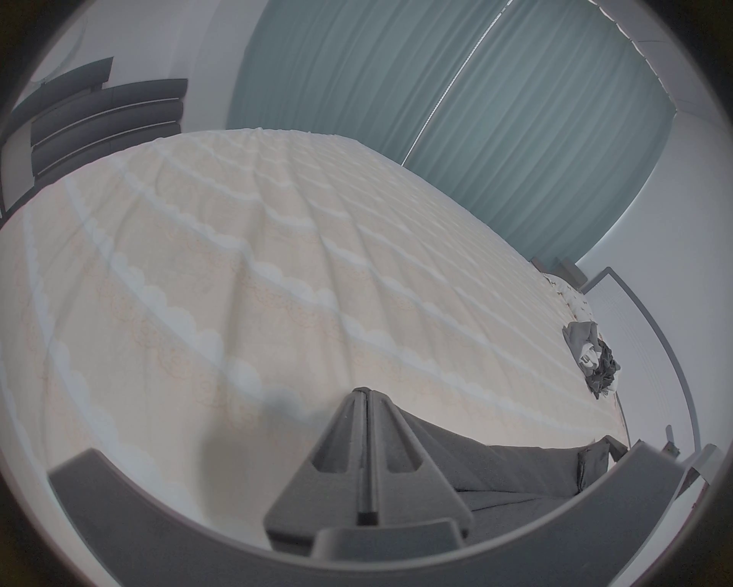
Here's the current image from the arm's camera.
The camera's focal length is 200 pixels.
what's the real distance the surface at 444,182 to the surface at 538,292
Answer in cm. 100.3cm
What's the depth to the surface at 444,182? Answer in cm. 124.7cm
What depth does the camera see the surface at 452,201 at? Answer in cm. 97.1cm
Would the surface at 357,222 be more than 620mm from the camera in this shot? No
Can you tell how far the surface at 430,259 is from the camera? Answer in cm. 30.5cm
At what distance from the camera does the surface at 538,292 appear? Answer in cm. 64.6cm
